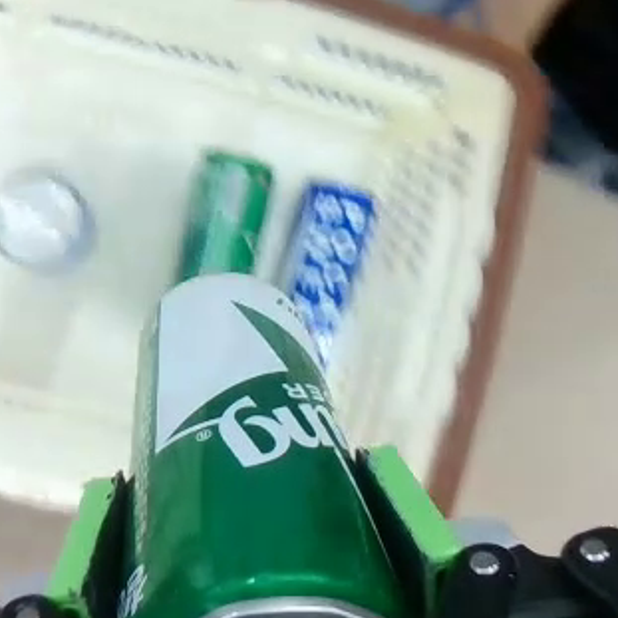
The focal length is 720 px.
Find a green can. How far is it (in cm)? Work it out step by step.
Position in the image: (227, 209)
Opposite edges: (187, 214), (261, 229)
Size in the image = √((261 - 187)² + (229 - 214)²) = 76 px
True size ≈ 4.9 cm
Distance = focal length × true size / size in the image = 720 × 4.9 / 76 = 46.4 cm
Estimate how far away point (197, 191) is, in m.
0.47
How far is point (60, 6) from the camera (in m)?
0.41
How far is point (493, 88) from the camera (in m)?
0.34
